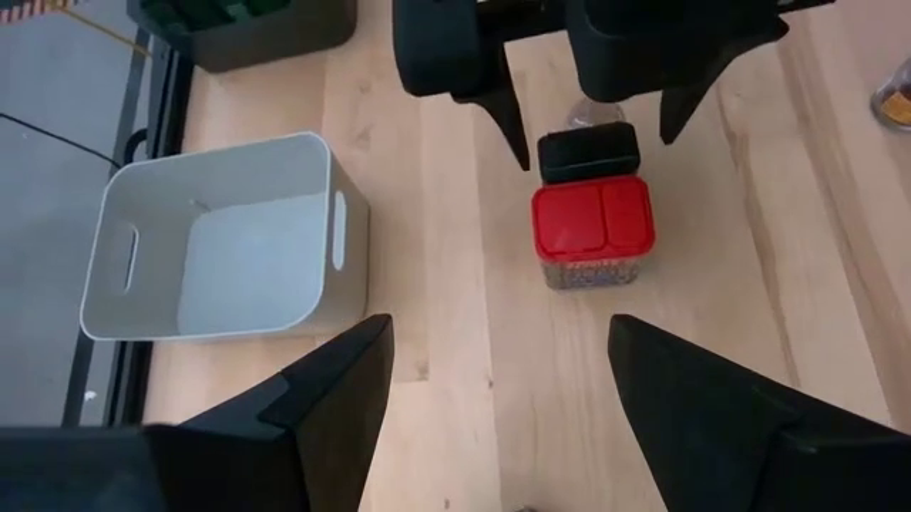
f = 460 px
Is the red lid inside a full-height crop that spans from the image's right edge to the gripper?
Yes
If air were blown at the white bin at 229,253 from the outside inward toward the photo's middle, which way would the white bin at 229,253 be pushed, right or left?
Right
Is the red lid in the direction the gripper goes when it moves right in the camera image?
Yes
